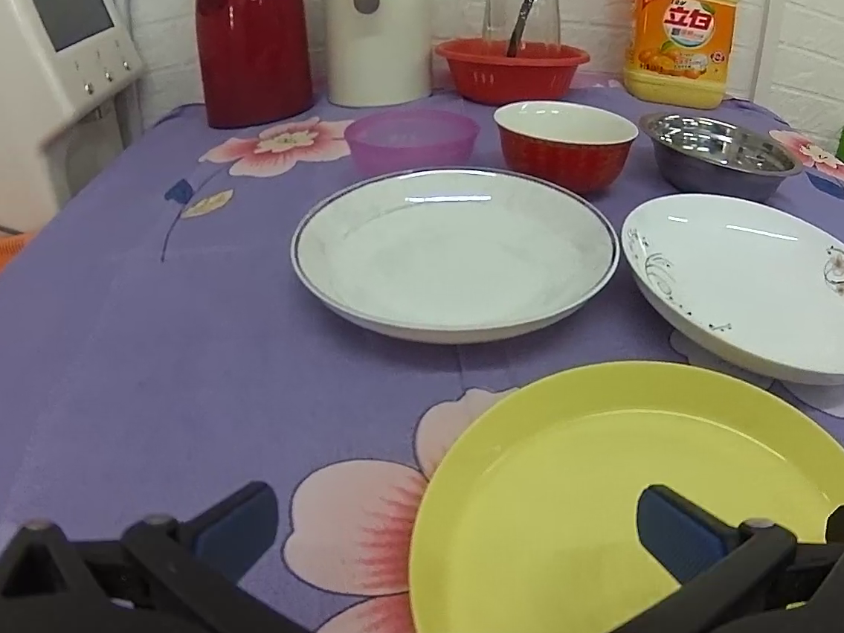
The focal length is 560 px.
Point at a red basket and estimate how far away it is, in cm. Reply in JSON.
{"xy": [512, 68], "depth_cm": 53.8}
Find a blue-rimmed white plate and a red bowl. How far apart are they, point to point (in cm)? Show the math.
Blue-rimmed white plate: pixel (453, 253), depth: about 31.5 cm
Red bowl: pixel (564, 144), depth: about 34.2 cm
Difference across the image: about 10.7 cm
Depth difference = 34.2 - 31.5 = 2.7 cm
Distance = sqrt(difference across the image^2 + depth difference^2) = sqrt(10.7^2 + 2.7^2) = 11.0 cm
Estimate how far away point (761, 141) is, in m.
0.410
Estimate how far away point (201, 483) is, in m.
0.198
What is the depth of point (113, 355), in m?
0.251
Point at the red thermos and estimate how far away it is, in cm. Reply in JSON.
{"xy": [248, 9], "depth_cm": 48.9}
